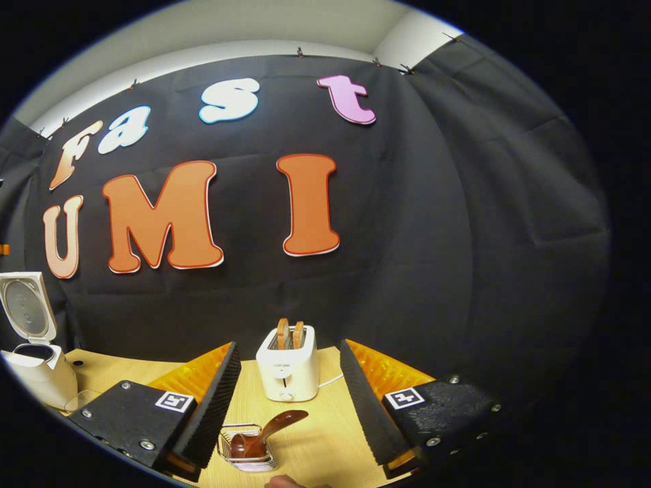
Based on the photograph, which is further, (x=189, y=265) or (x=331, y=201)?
(x=331, y=201)

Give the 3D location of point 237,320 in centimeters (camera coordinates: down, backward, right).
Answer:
(24.7, -53.4, -24.0)

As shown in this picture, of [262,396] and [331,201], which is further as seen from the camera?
[331,201]

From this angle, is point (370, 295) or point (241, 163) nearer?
point (241, 163)

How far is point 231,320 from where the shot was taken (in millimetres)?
528

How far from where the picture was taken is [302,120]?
0.555 m

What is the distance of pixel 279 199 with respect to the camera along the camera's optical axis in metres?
0.542

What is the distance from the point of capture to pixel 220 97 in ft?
1.571

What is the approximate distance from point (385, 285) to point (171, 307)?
642mm

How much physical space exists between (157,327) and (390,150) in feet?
3.197

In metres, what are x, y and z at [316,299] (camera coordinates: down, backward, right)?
(0.182, -0.610, -0.023)

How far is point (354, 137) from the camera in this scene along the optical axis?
0.613 metres

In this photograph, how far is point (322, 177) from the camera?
1.889 ft

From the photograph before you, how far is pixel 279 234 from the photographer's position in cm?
54.9

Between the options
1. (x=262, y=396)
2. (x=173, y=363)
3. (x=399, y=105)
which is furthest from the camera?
(x=399, y=105)

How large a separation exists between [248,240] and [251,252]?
35mm

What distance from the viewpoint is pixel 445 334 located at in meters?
0.584

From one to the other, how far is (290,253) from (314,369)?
1.108 ft

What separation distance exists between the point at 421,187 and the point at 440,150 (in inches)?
8.83

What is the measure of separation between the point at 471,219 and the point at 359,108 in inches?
22.23

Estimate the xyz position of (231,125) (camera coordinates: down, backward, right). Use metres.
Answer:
(-0.391, -0.489, -0.250)

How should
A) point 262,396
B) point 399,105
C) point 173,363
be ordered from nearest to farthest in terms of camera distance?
point 262,396 → point 173,363 → point 399,105

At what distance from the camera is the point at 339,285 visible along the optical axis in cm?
63.0
